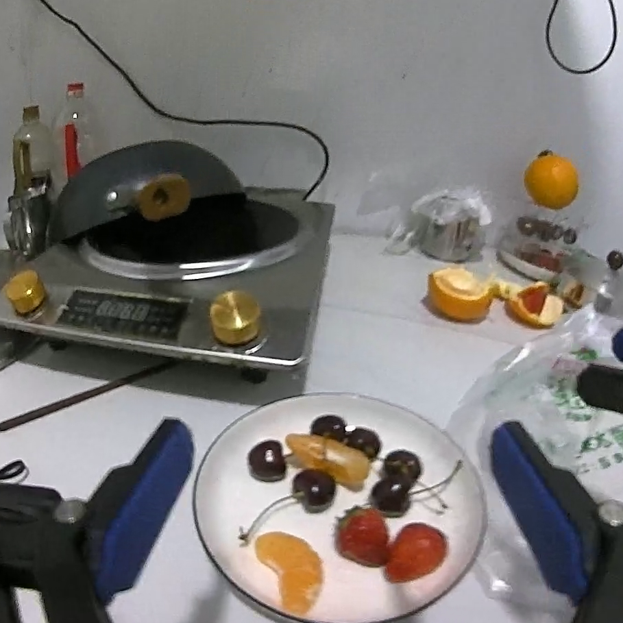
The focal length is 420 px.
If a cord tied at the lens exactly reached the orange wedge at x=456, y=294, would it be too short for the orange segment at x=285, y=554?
no

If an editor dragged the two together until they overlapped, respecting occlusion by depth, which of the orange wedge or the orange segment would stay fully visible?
the orange segment

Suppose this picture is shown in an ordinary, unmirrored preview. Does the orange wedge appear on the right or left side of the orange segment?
right

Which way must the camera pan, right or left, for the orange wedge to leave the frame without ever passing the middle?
left

